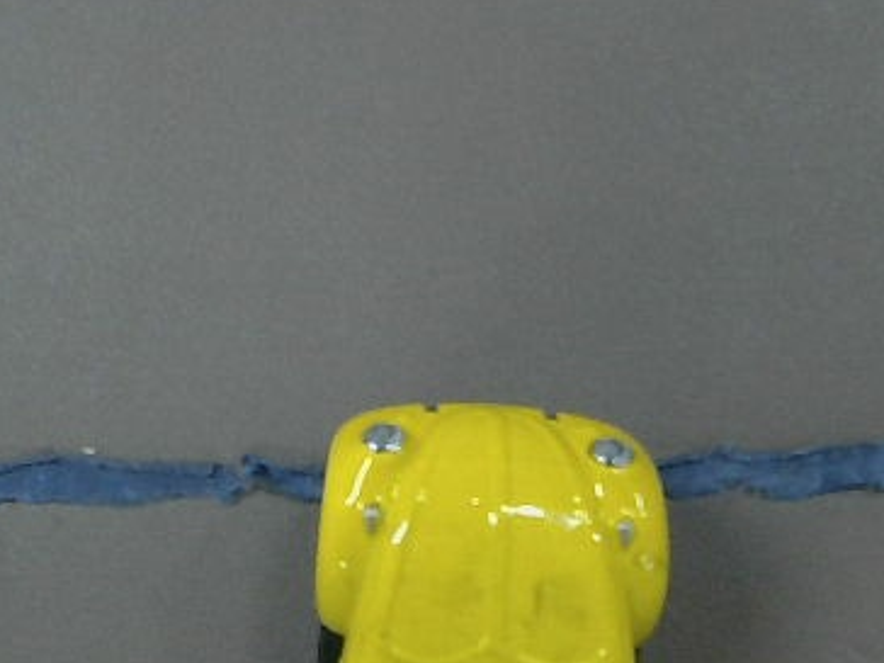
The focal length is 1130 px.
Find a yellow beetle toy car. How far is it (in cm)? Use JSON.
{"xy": [494, 535], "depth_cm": 14.2}
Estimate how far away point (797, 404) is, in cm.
19.1
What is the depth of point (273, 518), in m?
0.191
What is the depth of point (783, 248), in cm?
19.9
